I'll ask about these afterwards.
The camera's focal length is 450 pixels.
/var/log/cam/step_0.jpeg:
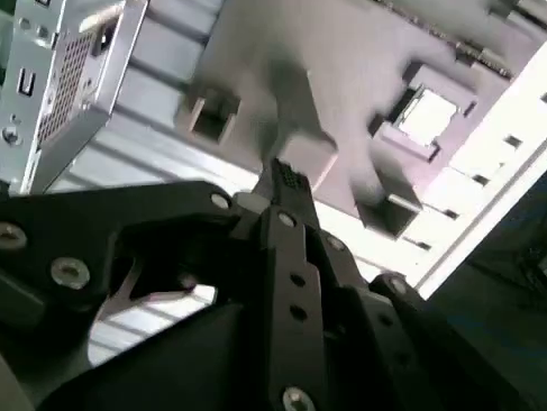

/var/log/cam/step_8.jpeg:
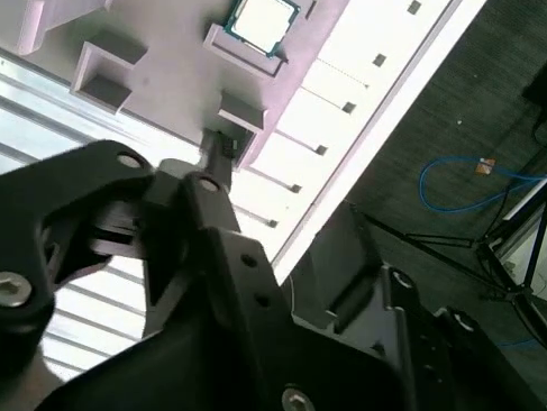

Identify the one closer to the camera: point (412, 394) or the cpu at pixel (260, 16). The nearer one is point (412, 394).
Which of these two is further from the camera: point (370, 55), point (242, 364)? Point (370, 55) sits farther back.
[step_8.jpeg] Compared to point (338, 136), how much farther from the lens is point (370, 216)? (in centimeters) Estimated 105.3 cm.
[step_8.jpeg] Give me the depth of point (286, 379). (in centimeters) Close to 6.7 cm.
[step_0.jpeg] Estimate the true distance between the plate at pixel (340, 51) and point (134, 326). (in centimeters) Best guess: 35.3 cm.
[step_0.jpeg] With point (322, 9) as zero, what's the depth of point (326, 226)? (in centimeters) 10.2 cm more distance.
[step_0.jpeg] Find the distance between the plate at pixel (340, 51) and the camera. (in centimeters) It's 33.5 cm away.
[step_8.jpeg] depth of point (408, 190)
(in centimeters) The depth is 136.7 cm.
